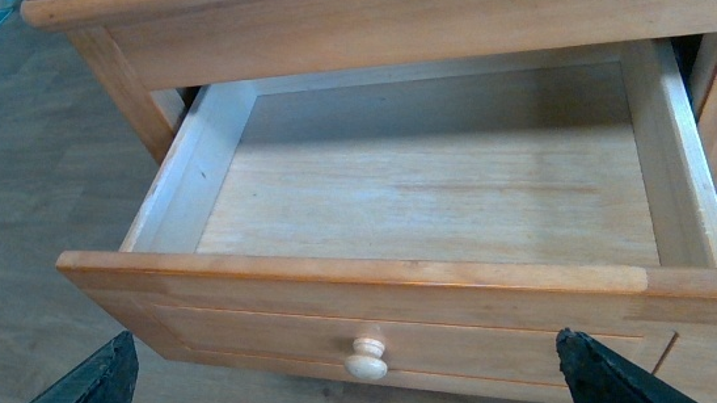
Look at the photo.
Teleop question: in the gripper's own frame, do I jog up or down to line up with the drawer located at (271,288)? down
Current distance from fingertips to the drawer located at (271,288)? 6.9 inches
